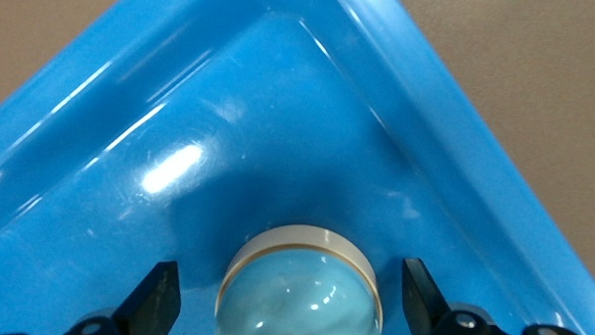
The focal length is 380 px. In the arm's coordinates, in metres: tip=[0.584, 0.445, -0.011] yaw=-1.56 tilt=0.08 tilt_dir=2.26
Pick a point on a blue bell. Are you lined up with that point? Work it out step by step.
Blue bell: at (298, 304)
Spot straight below the gripper: (290, 266)
Error right in the picture ≈ 0.008 m
Error up in the picture ≈ 0.013 m (measured parallel to the ground, though from here the point appears below the landing spot)
Picture right, in the arm's axes = (cos(yaw), sin(yaw)) = (cos(-1.56), sin(-1.56)) = (0.011, -1.000)
Picture up, in the arm's axes = (-sin(yaw), cos(yaw)) = (1.000, 0.011)
Move = error right · picture right + error up · picture up = 0.008 · (0.011, -1.000) + 0.013 · (1.000, 0.011) = (0.013, -0.008) m
New position = tip + move = (0.584, 0.445) + (0.013, -0.008) = (0.597, 0.437) m
Distance to move = √(0.013² + (-0.008)²) = 0.015 m
Lined up (within 0.02 m)? 0.015 < 0.02, so yes
